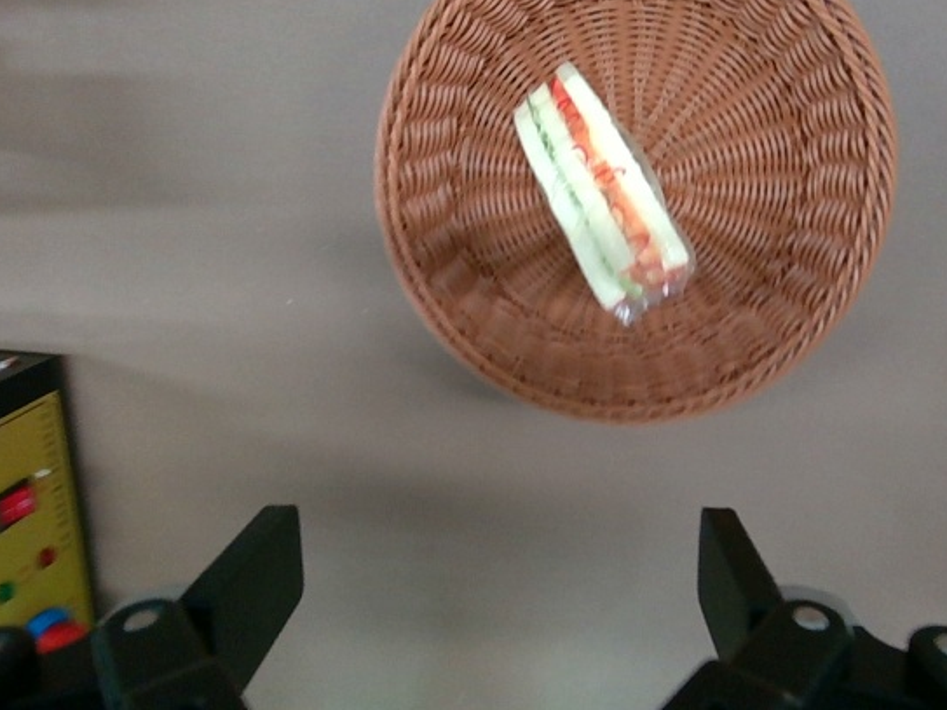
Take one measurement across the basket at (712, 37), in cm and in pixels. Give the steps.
True size ≈ 28.9 cm
Edges: (386, 98), (885, 223)
Size in the image = √((885 - 386)² + (223 - 98)²) = 514 px
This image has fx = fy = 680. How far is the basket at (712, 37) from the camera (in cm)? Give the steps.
Depth = focal length · true size / size in the image = 680 · 28.9 / 514 = 38.2 cm
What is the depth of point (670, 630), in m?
0.531
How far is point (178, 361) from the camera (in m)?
0.488
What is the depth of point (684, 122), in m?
0.408
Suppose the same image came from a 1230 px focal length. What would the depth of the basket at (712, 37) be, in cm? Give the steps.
Depth = focal length · true size / size in the image = 1230 · 28.9 / 514 = 69.2 cm
